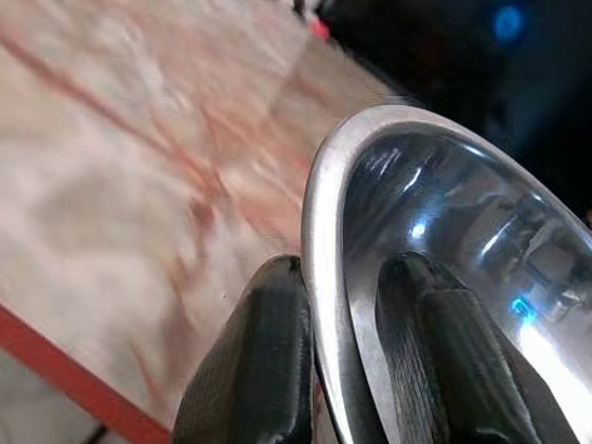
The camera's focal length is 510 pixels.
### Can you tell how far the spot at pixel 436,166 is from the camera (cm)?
around 16.3 centimetres

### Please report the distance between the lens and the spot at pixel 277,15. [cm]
around 87.1 centimetres

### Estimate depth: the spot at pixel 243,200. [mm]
around 324 millimetres

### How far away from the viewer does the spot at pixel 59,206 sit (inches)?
around 9.0 inches

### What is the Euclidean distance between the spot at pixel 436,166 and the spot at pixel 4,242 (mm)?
around 163 millimetres

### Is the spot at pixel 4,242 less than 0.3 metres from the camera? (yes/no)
yes

